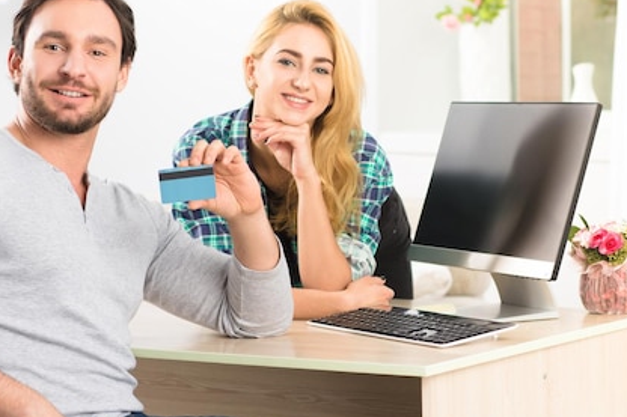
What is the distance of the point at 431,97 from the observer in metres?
4.84

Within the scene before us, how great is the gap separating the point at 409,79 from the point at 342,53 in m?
1.94

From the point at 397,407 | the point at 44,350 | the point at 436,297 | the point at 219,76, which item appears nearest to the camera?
the point at 44,350

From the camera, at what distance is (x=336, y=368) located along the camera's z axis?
213 cm

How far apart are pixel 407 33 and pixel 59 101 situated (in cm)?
279

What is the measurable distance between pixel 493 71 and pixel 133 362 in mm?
2498

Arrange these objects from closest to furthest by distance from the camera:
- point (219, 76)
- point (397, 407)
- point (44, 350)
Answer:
point (44, 350)
point (397, 407)
point (219, 76)

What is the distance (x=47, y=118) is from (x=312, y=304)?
625 millimetres

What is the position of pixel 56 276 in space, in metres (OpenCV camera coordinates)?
(-0.38, 0.10, 2.12)

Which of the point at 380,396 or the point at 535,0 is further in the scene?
the point at 535,0

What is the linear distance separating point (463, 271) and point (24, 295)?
2.04 meters

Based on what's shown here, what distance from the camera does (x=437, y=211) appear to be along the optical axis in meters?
2.74

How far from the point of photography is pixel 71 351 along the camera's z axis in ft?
6.97

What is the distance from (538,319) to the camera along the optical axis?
2494mm

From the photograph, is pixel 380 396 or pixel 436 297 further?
pixel 436 297

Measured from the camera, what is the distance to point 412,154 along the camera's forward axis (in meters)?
4.72

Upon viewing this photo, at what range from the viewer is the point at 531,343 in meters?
2.26

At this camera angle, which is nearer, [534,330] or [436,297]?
[534,330]

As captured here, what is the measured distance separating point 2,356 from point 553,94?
281 cm

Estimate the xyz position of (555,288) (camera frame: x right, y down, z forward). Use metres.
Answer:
(0.72, 0.24, 4.28)

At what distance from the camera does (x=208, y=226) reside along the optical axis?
9.20 ft

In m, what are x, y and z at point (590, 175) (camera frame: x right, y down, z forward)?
(0.79, -0.10, 4.14)

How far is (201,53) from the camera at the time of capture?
547 cm
